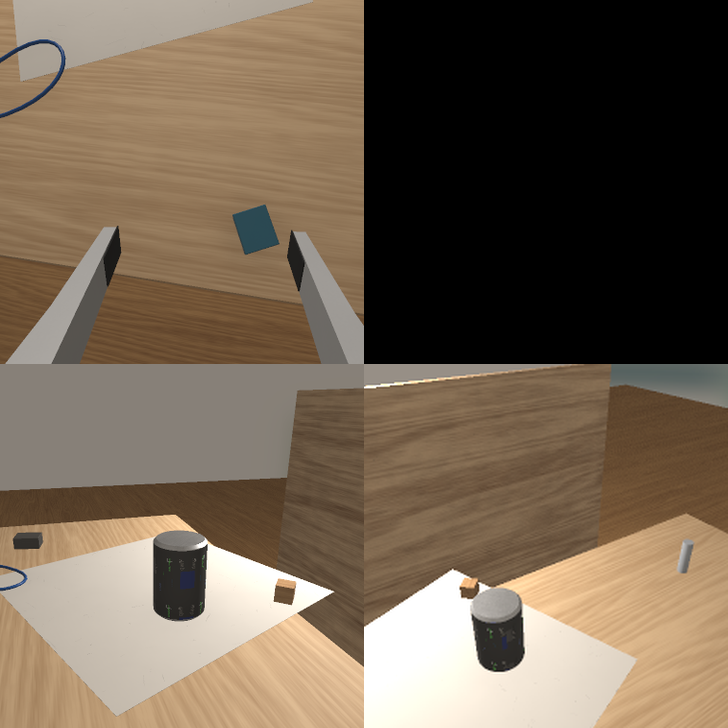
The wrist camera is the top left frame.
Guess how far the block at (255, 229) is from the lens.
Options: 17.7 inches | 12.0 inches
12.0 inches
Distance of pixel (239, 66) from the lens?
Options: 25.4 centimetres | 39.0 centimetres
39.0 centimetres
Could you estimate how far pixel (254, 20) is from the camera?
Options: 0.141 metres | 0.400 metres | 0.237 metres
0.400 metres
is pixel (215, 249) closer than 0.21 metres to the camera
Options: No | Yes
No
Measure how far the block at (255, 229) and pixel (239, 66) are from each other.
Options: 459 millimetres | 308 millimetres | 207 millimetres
207 millimetres
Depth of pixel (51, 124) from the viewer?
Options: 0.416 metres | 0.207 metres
0.416 metres
